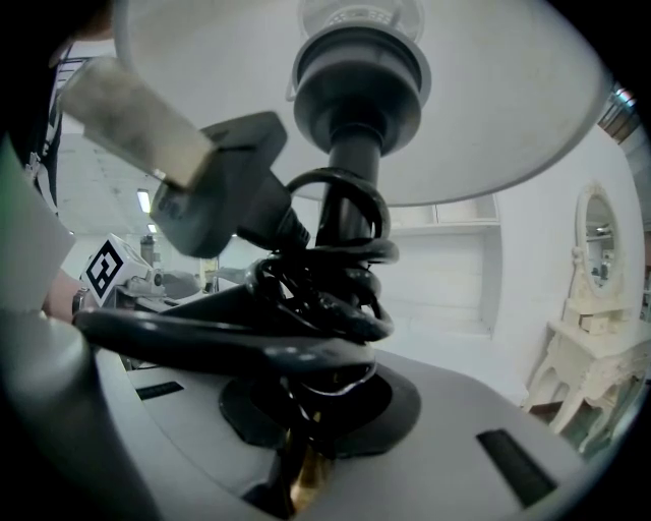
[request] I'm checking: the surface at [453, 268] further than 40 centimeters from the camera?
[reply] yes
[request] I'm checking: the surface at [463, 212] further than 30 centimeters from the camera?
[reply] yes
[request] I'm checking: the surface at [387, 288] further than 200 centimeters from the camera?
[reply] no
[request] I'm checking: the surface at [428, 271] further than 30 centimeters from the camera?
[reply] yes
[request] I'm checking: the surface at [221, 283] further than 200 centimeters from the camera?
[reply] no
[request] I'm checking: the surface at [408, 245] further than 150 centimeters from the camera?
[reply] no
